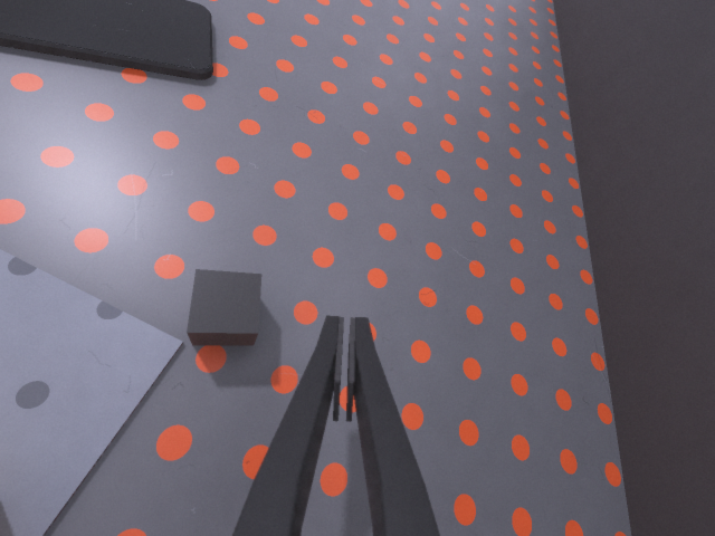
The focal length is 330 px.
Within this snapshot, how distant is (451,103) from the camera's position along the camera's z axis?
0.333m

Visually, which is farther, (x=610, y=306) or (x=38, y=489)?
(x=610, y=306)

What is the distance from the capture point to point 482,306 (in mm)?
242

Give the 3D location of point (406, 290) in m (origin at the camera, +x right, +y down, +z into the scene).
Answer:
(0.033, 0.016, 0.224)

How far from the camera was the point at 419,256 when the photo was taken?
24.0 cm

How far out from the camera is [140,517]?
0.443 feet

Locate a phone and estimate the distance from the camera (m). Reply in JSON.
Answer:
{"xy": [115, 32], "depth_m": 0.215}

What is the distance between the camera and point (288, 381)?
0.176 m

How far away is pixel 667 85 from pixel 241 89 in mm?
376

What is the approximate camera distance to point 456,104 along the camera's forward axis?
33.5cm

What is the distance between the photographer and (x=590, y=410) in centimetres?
23.9

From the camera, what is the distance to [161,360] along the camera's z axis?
0.157 meters

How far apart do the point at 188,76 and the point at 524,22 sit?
0.496 m

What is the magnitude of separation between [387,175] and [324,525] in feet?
0.740

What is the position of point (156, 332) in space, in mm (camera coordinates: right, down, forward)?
(-98, 31, 161)

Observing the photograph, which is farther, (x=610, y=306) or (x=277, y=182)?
(x=610, y=306)

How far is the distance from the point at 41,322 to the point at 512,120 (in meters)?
0.422

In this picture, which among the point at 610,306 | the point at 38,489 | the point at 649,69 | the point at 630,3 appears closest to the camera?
the point at 38,489

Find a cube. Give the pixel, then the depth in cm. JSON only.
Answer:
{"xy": [225, 308], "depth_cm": 15.0}
